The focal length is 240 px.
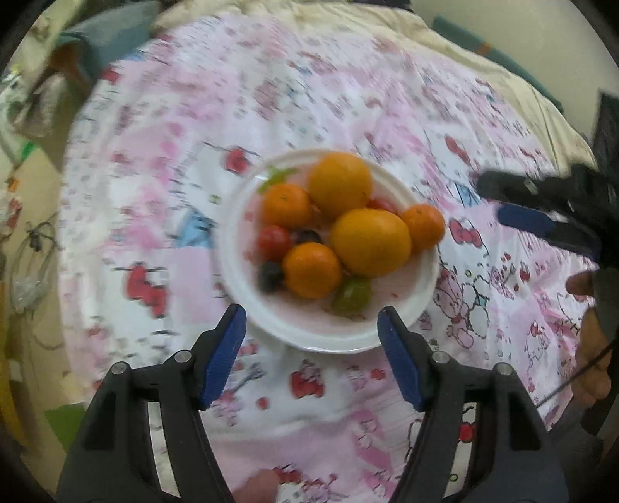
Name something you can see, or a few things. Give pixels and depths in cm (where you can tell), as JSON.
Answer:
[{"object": "green tomato", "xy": [352, 296], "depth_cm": 18.0}, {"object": "white plate", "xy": [424, 300], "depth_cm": 18.1}, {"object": "cream quilt", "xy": [514, 88]}, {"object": "cloth", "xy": [348, 97], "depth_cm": 32.6}]

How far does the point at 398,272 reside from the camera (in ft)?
0.69

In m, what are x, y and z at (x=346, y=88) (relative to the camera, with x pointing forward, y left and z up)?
(0.333, -0.060, 0.270)

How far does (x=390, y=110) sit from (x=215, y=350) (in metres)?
0.39

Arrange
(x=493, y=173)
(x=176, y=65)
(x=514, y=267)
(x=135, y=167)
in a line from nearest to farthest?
1. (x=493, y=173)
2. (x=135, y=167)
3. (x=514, y=267)
4. (x=176, y=65)

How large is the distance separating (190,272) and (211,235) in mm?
38

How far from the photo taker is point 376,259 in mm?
172

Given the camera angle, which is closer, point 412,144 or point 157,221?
point 157,221

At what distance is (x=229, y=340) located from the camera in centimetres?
9.1

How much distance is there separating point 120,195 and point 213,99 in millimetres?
192

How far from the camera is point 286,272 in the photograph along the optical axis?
176 mm

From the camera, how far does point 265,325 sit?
157mm

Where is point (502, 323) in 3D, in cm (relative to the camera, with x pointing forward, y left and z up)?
(19.6, -21.8, -8.5)

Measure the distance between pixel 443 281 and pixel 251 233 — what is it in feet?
0.63

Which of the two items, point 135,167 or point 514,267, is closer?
point 135,167

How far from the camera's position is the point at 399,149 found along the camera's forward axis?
281mm

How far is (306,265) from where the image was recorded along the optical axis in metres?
0.17

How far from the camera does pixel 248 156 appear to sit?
0.783 ft
